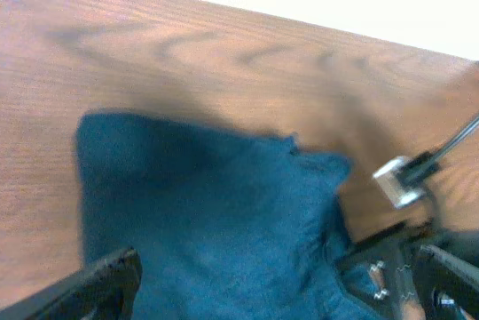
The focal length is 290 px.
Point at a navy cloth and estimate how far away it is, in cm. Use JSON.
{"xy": [211, 196], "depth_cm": 29.5}
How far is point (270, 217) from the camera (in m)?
0.32
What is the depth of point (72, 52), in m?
0.29
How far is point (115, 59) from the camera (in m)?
0.30
